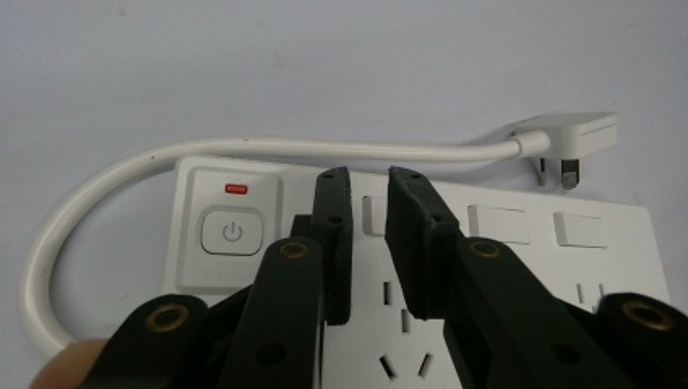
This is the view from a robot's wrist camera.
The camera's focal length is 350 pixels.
Q: To give the power button at (232, 227) more sideways clearance from the power strip, which way should the power button at (232, 227) be slid in the image, right or left?
A: Left.
Q: Would it be wrong to say the power button at (232, 227) is in the right half of the picture?
A: Yes.
